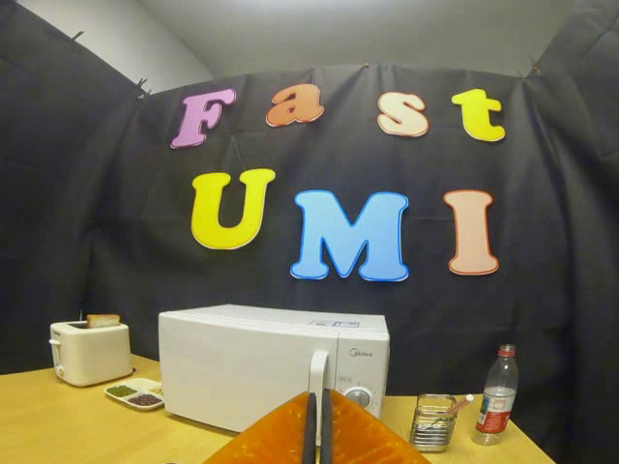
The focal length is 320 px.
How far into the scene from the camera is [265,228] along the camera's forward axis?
0.920 m

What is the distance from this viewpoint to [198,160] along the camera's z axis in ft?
3.478

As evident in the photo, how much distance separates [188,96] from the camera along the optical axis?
1198 millimetres

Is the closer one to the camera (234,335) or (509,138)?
(234,335)

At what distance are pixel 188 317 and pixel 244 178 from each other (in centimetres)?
64.1

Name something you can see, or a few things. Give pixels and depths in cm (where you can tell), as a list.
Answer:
- microwave (269,365): 40.6 cm
- upright door handle (318,375): 36.9 cm
- control knob (358,396)
- toaster (91,351): 52.5 cm
- glass jar (433,421)
- plastic bottle (496,394): 34.9 cm

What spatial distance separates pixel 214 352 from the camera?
0.427m

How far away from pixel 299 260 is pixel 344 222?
17.4 centimetres

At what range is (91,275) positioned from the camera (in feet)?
3.201

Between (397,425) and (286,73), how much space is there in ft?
4.444

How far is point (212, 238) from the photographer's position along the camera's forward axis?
3.096 feet

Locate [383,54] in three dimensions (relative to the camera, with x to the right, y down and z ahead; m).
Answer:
(0.510, -1.530, 1.961)

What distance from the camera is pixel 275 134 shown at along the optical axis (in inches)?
40.84

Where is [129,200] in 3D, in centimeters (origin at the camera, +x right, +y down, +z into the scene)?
(-67.6, -15.3, 105.4)

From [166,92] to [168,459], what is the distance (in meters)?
1.521

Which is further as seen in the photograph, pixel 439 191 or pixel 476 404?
pixel 439 191

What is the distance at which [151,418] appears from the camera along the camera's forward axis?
0.419 metres

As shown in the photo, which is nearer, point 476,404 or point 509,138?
point 476,404
